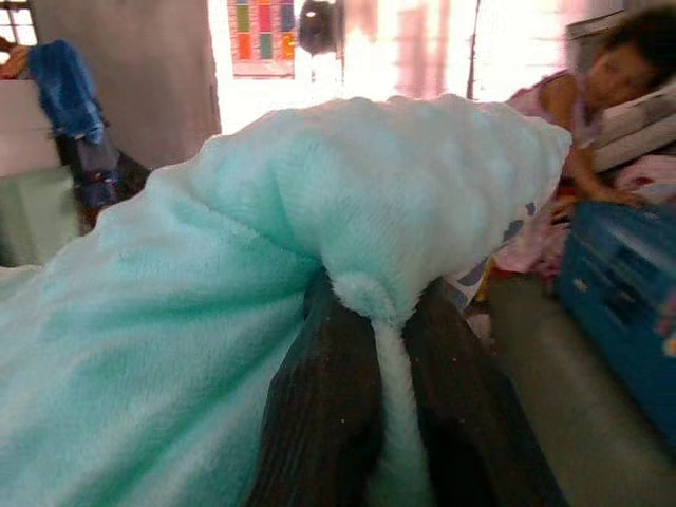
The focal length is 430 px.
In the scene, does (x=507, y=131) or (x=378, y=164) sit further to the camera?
(x=507, y=131)

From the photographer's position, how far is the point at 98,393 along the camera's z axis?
7.6cm

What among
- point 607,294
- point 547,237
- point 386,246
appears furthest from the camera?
point 547,237

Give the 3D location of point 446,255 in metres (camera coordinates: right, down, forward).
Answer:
(0.021, 0.001, 0.081)

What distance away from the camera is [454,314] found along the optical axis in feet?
0.229

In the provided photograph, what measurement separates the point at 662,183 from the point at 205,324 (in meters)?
1.433

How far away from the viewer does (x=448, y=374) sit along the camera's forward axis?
0.202ft

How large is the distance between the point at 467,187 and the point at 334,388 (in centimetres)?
5.6

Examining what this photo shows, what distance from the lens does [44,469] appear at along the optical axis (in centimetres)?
7.1

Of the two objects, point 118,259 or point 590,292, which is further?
point 590,292

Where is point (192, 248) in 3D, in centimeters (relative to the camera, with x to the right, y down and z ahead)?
(-3.1, -0.1, 9.5)

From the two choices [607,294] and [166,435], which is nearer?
[166,435]

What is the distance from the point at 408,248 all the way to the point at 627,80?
1.283m

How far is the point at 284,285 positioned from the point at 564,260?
1141 mm

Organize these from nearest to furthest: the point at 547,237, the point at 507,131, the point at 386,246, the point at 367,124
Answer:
the point at 386,246
the point at 367,124
the point at 507,131
the point at 547,237

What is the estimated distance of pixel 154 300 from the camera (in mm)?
88

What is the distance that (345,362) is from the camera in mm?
63

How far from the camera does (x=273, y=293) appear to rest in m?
0.094

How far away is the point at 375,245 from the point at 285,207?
0.078ft

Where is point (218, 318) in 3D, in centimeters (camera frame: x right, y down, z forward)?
(-2.5, 1.4, 9.0)

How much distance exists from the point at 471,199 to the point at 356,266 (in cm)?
3.5

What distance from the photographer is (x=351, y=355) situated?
2.51 inches

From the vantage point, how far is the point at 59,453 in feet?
0.235
